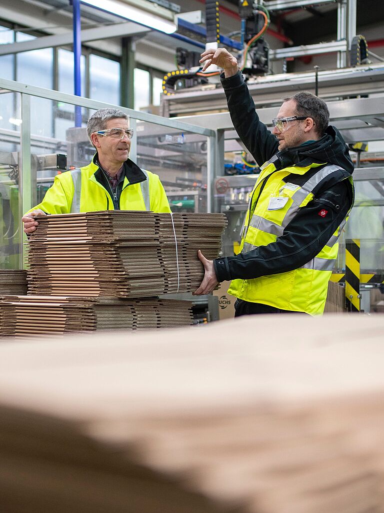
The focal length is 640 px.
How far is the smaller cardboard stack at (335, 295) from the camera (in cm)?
539.1
